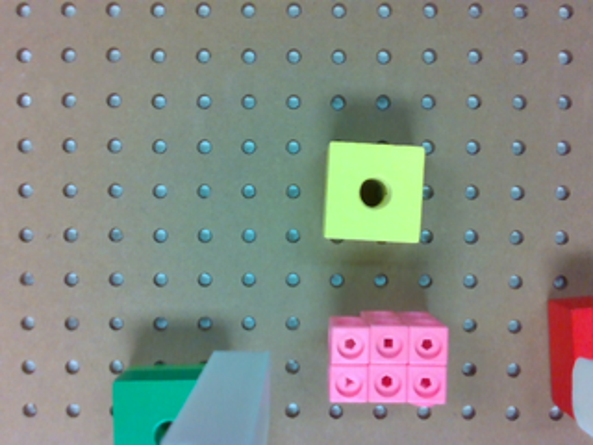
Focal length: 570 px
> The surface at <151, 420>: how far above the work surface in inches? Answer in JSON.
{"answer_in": 1.1}
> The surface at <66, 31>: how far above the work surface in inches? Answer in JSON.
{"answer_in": 0.0}
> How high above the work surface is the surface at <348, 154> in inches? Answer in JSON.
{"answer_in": 1.3}
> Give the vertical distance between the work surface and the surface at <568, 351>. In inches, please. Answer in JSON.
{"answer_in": 0.9}
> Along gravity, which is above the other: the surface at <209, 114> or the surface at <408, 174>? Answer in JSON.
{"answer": "surface at <408, 174>"}
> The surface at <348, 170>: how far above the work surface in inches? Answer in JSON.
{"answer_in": 1.3}
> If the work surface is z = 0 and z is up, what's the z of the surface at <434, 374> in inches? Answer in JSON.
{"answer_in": 1.5}
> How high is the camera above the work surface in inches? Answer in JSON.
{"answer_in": 12.8}
